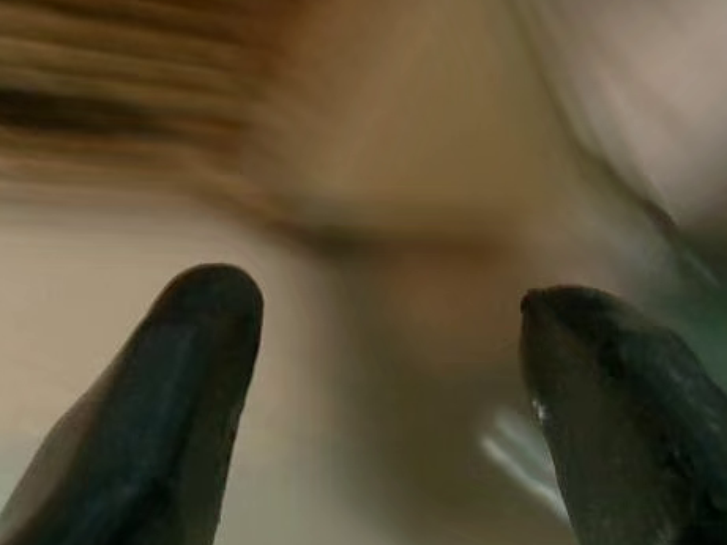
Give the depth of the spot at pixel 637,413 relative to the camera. 6.7cm.
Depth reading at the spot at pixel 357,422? 83.5cm.
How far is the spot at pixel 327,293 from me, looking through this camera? 88.9cm.
